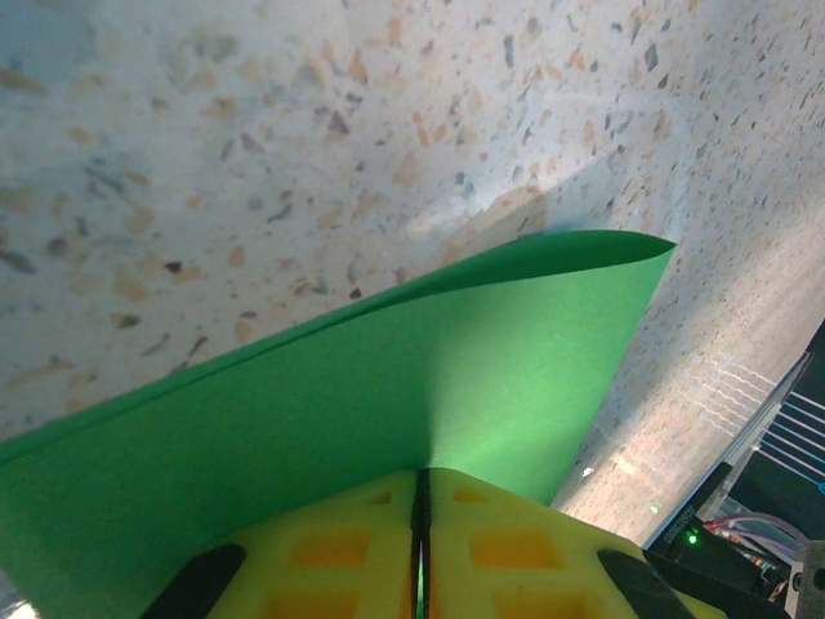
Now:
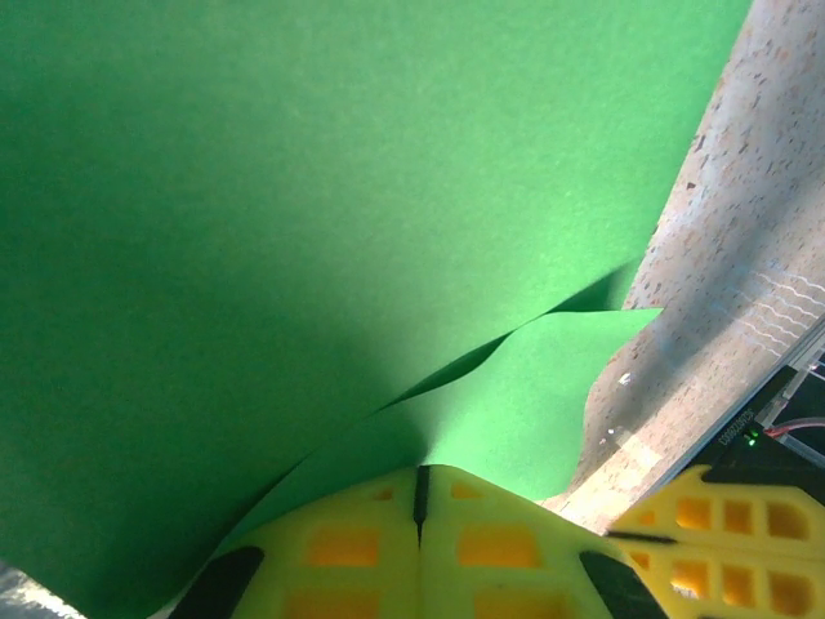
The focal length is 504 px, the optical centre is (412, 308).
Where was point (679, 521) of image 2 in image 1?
out of view
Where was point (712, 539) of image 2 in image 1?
out of view
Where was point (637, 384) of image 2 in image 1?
hidden
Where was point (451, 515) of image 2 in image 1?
on the gripper
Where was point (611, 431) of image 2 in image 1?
hidden
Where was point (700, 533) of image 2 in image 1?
out of view
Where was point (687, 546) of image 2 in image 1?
out of view
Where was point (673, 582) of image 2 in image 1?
out of view
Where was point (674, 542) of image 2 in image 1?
out of view
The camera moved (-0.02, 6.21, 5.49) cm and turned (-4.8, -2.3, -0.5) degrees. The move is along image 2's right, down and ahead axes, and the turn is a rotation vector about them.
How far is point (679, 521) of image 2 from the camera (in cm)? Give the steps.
Match in image 1: out of view, so can't triangulate
Depth ≈ 15.7 cm
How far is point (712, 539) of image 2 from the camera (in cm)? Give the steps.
Match in image 1: out of view, so can't triangulate
Depth ≈ 14.7 cm
